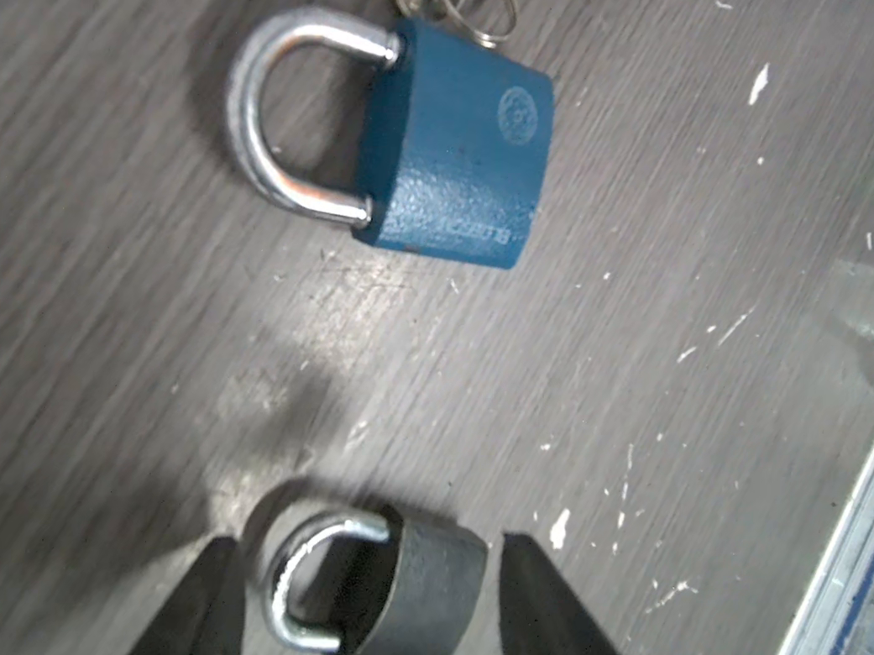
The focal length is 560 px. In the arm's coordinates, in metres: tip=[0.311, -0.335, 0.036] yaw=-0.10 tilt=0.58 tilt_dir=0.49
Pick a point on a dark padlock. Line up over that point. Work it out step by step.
Dark padlock: pixel (394, 628)
Spot straight below the gripper: (316, 518)
Gap right in the picture ≈ 0.014 m
Gap up in the picture ≈ -0.024 m
Picture right, in the arm's axes = (cos(yaw), sin(yaw)) = (cos(-0.10), sin(-0.10)) = (0.995, -0.100)
Picture up, in the arm's axes = (-sin(yaw), cos(yaw)) = (0.100, 0.995)
Move = gap right × picture right + gap up × picture up = 0.014 × (0.995, -0.100) + (-0.024) × (0.100, 0.995) = (0.012, -0.025) m
Goal = tip + move = (0.311, -0.335) + (0.012, -0.025) = (0.323, -0.360) m
Distance to move = √(0.012² + (-0.025)²) = 0.028 m
Lined up before moving (within 0.02 m)? 0.028 ≥ 0.02, so no
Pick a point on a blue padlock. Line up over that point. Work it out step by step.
Blue padlock: pixel (461, 111)
Spot straight below the gripper: (316, 518)
Gap right in the picture ≈ 0.024 m
Gap up in the picture ≈ 0.073 m
Picture right, in the arm's axes = (cos(yaw), sin(yaw)) = (cos(-0.10), sin(-0.10)) = (0.995, -0.100)
Picture up, in the arm's axes = (-sin(yaw), cos(yaw)) = (0.100, 0.995)
Move = gap right × picture right + gap up × picture up = 0.024 × (0.995, -0.100) + 0.073 × (0.100, 0.995) = (0.031, 0.070) m
Goal = tip + move = (0.311, -0.335) + (0.031, 0.070) = (0.342, -0.265) m
Distance to move = √(0.031² + 0.070²) = 0.077 m
Lined up before moving (within 0.02 m)? 0.077 ≥ 0.02, so no
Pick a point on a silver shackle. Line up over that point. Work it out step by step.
Silver shackle: pixel (305, 27)
Spot straight below the gripper: (316, 518)
Gap right in the picture ≈ -0.004 m
Gap up in the picture ≈ 0.084 m
Picture right, in the arm's axes = (cos(yaw), sin(yaw)) = (cos(-0.10), sin(-0.10)) = (0.995, -0.100)
Picture up, in the arm's axes = (-sin(yaw), cos(yaw)) = (0.100, 0.995)
Move = gap right × picture right + gap up × picture up = -0.004 × (0.995, -0.100) + 0.084 × (0.100, 0.995) = (0.004, 0.084) m
Goal = tip + move = (0.311, -0.335) + (0.004, 0.084) = (0.315, -0.251) m
Distance to move = √(0.004² + 0.084²) = 0.084 m
Lined up before moving (within 0.02 m)? 0.084 ≥ 0.02, so no
